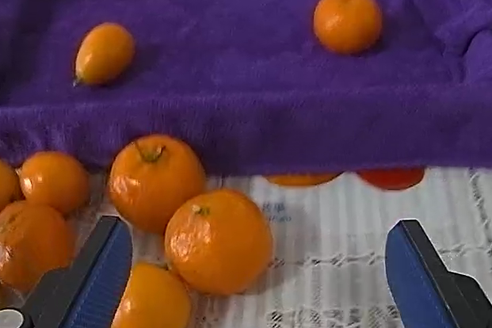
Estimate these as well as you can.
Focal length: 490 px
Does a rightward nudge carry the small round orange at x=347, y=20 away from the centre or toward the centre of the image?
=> away from the centre
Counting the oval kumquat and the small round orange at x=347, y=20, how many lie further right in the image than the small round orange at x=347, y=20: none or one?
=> none
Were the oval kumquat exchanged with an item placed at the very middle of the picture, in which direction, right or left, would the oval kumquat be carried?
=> right
